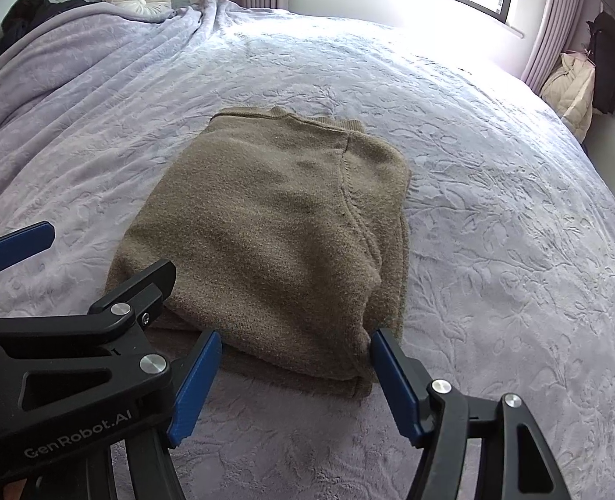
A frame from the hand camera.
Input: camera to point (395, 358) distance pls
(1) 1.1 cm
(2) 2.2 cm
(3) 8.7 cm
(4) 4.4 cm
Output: 3
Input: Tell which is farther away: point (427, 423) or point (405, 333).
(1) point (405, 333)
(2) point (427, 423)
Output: 1
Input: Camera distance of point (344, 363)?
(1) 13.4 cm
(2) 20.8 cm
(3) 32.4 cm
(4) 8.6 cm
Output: 1
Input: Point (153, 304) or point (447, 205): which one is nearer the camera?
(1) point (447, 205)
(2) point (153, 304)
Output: 2
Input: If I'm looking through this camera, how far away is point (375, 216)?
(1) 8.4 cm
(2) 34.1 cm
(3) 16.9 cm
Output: 3
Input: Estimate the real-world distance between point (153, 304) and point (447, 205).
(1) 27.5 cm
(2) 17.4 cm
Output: 1
